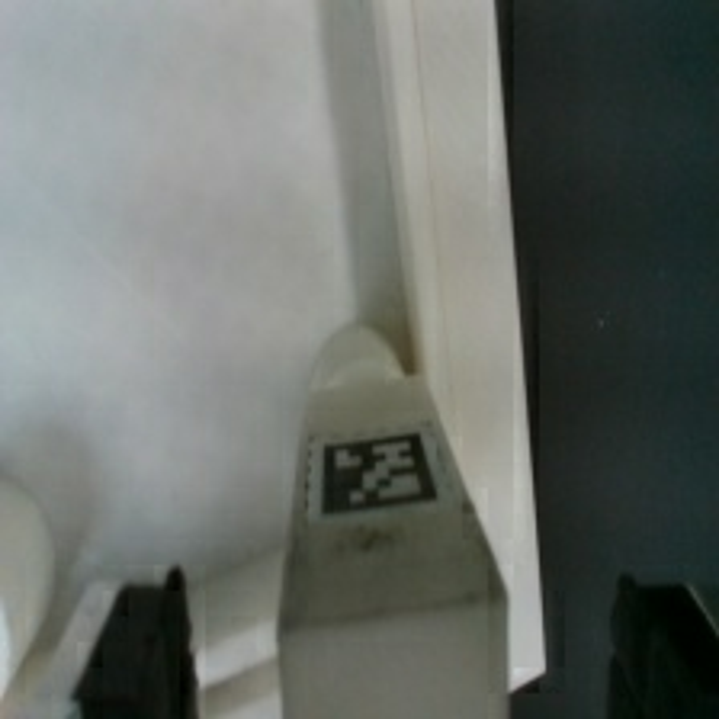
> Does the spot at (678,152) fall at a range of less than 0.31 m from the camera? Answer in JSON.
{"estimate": true}
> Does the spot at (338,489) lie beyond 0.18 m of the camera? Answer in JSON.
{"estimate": false}
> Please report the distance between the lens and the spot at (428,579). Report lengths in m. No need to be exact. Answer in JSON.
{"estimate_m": 0.07}
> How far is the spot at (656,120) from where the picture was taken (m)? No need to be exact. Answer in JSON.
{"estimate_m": 0.17}
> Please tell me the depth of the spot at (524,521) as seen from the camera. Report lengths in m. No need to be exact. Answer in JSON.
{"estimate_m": 0.15}
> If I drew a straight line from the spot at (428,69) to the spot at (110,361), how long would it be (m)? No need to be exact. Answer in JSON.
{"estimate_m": 0.11}
